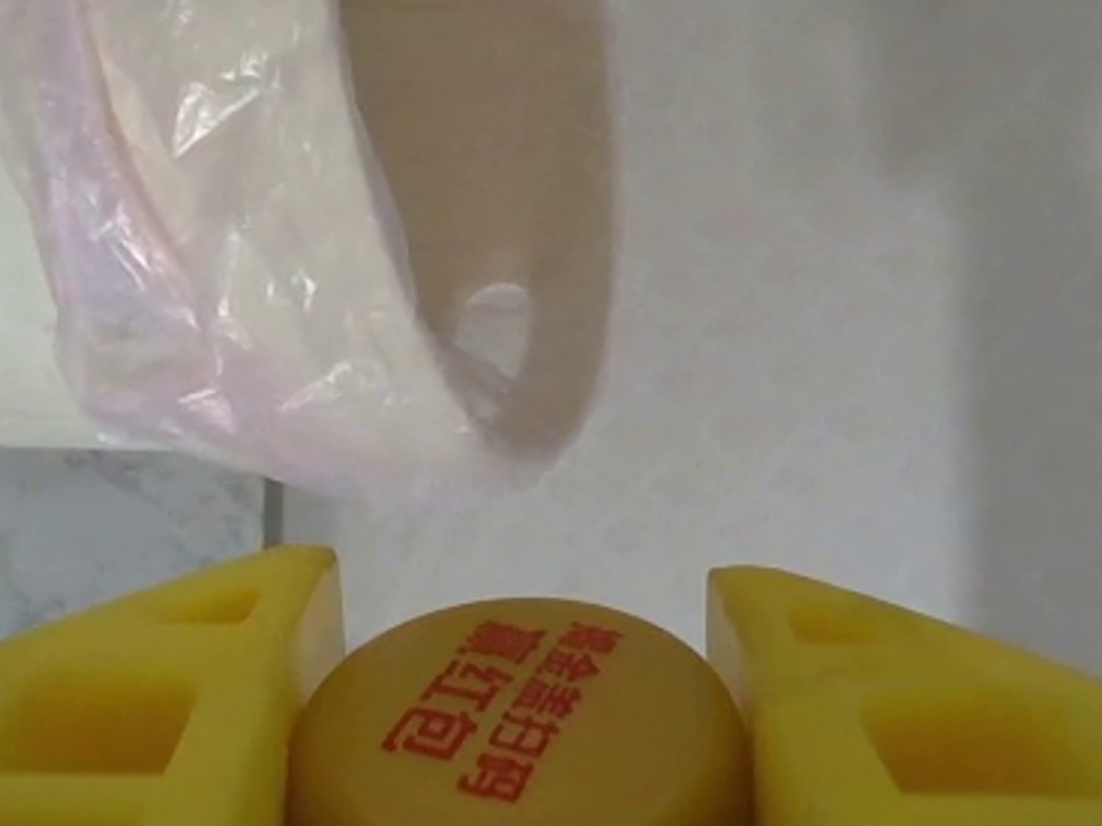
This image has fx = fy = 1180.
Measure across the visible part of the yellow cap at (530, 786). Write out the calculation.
True size ≈ 2.4 cm
Endpoints: (289, 786), (749, 786)
Size in pixels = 749 - 289 = 460 px
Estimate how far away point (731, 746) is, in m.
0.06
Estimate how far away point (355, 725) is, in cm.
6.6
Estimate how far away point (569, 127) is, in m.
0.46
